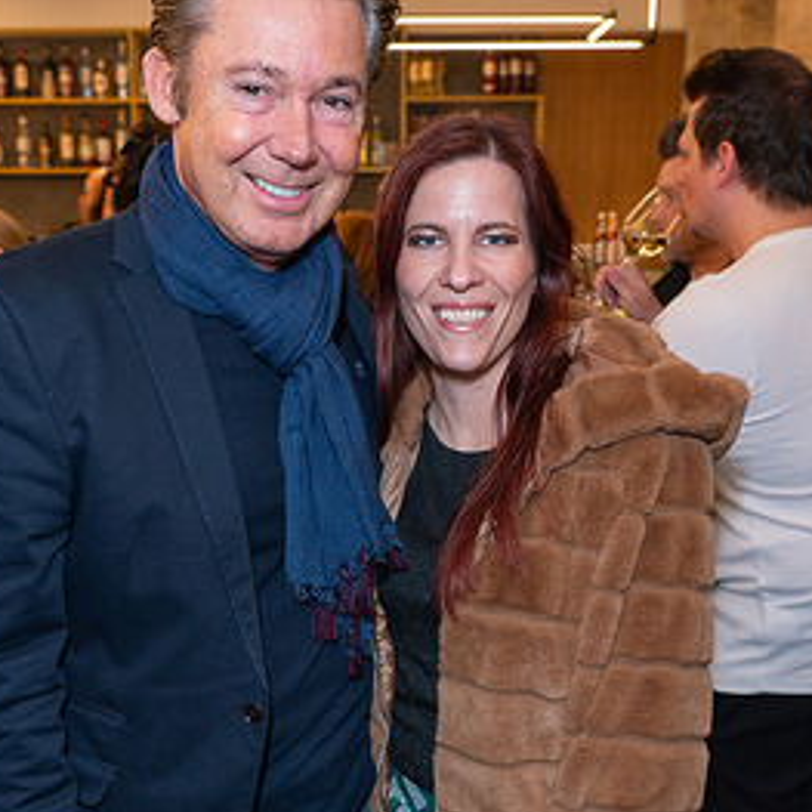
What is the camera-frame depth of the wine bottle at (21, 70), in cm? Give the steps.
Opposite edges: (19, 48), (20, 98)
Physical span across the line of sight ≈ 30.9 cm
Span in pixels = √((20 - 19)² + (98 - 48)²) = 50 px
Focal length ≈ 1170 px
Depth = focal length × physical span / span in pixels = 1170 × 30.9 / 50 = 723.1 cm
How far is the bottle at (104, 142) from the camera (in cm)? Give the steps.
Opposite edges: (104, 114), (105, 165)
Physical span across the line of sight ≈ 32.3 cm
Span in pixels = √((105 - 104)² + (165 - 114)²) = 51 px
Depth = focal length × physical span / span in pixels = 1170 × 32.3 / 51 = 741.0 cm
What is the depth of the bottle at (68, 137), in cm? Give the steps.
Opposite edges: (67, 113), (67, 168)
Physical span across the line of sight ≈ 33.2 cm
Span in pixels = 168 - 113 = 55 px
Depth = focal length × physical span / span in pixels = 1170 × 33.2 / 55 = 706.3 cm
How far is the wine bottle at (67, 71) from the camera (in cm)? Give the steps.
Opposite edges: (64, 50), (68, 99)
Physical span across the line of sight ≈ 30.8 cm
Span in pixels = √((68 - 64)² + (99 - 50)²) = 49 px
Depth = focal length × physical span / span in pixels = 1170 × 30.8 / 49 = 735.4 cm
